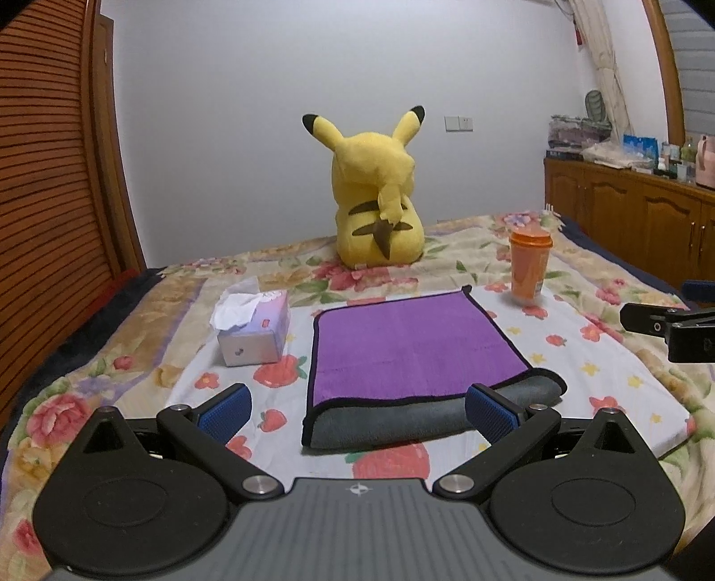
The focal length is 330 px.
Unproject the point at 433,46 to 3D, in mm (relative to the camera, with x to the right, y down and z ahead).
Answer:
(407, -1473, 1399)

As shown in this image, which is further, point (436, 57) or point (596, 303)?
point (436, 57)

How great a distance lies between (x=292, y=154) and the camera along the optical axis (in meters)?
1.621

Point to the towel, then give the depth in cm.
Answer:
[411, 349], 47.8 cm

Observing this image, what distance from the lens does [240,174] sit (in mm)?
1631

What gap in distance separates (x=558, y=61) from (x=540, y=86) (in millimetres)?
283

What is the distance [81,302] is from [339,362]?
698mm

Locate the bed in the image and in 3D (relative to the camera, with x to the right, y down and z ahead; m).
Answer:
(595, 358), at (0.344, 0.072, 0.398)

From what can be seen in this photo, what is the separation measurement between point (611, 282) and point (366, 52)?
5.337 feet

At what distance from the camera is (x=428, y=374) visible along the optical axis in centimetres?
42.4

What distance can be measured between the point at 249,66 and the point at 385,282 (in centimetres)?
152.4

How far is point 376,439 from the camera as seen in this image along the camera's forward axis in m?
0.319

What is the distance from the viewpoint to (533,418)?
86 millimetres

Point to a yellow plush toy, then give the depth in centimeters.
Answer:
(378, 201), 77.4 centimeters

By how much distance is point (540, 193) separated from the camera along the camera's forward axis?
6.025ft

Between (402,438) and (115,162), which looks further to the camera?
(115,162)

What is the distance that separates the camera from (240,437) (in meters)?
0.347

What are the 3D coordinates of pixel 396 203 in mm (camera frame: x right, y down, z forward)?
(86, -256, 774)

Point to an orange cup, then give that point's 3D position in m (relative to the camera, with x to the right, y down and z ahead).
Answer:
[530,264], at (0.295, -0.079, 0.524)

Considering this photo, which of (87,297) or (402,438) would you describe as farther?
(87,297)

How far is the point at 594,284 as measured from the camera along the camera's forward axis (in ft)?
2.156

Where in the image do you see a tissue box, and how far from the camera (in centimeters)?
[255, 329], 46.6 centimeters
